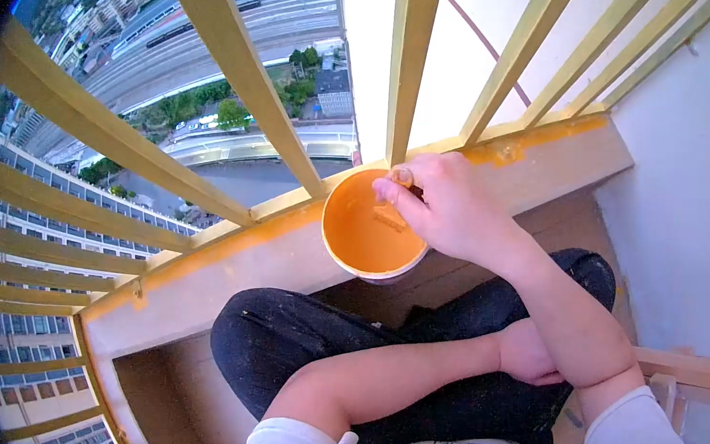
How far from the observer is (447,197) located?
0.220 m

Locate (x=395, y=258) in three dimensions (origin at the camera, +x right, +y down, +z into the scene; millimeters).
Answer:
(51, 46, 367)

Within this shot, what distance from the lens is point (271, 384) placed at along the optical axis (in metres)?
0.293

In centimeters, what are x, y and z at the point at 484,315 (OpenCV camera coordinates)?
(20.3, 15.1, 42.3)

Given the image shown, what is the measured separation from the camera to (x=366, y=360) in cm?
30.3

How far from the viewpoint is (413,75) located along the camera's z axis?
0.222 metres

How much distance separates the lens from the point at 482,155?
43.7cm

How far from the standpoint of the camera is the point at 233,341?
30.3 cm

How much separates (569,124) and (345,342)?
55.5 centimetres

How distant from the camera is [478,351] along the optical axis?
0.330 meters

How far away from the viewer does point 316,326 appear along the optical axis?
341 millimetres

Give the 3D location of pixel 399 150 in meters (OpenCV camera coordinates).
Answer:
(0.055, -0.090, 0.361)

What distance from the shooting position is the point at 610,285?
0.319 m
